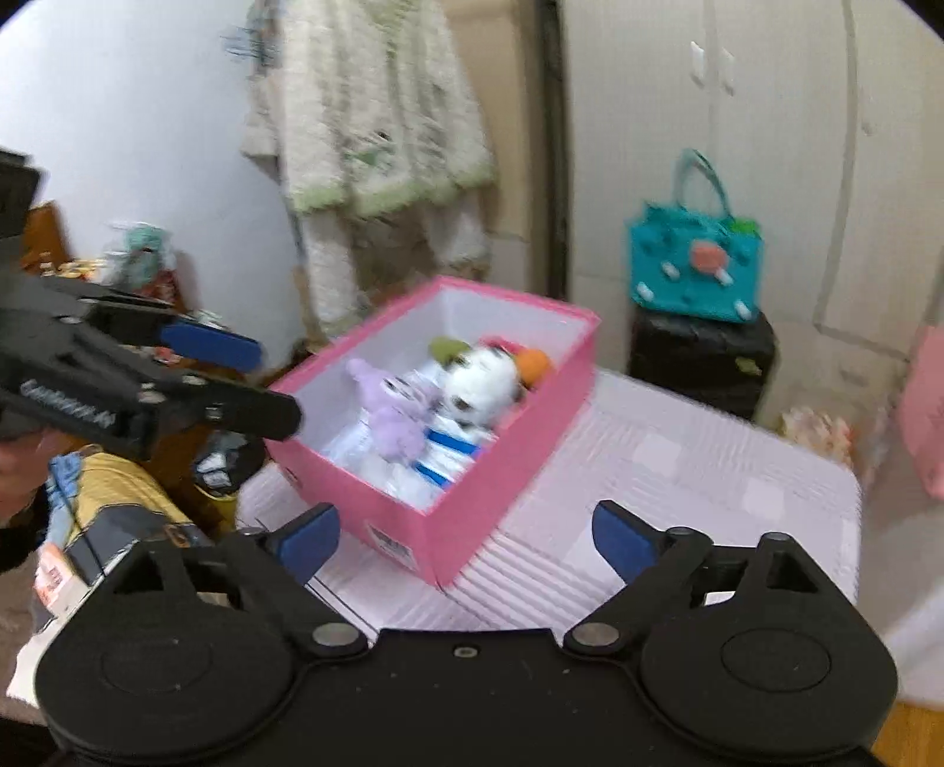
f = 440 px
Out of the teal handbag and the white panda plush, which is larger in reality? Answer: the teal handbag
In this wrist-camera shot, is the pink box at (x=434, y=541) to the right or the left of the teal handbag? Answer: left
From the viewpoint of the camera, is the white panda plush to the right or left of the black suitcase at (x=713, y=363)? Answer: left
